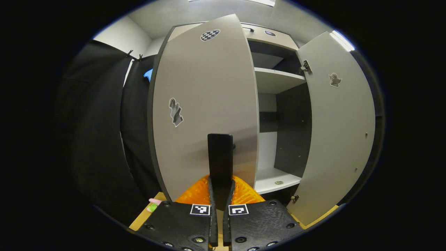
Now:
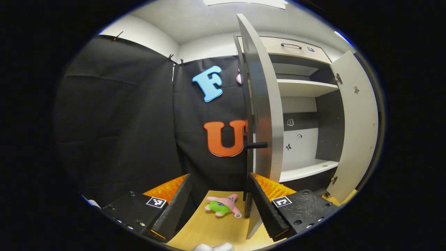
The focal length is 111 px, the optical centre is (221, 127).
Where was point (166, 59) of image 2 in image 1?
[125, 54]
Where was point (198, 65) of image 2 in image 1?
[153, 60]
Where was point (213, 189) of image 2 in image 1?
[162, 190]
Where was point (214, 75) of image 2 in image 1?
hidden
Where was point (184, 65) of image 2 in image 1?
[141, 60]
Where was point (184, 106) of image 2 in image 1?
[132, 103]
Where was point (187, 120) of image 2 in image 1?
[134, 118]
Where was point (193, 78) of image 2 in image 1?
[145, 74]
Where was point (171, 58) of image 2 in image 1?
[130, 54]
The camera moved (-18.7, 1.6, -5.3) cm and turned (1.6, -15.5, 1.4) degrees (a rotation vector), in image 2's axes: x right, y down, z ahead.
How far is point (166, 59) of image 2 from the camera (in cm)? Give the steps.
Match in image 1: (125, 54)
Lens distortion: too large to triangulate
Depth ~ 72.8 cm
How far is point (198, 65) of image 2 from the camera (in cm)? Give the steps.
Match in image 1: (153, 60)
Lens distortion: too large to triangulate
Depth ~ 81.5 cm
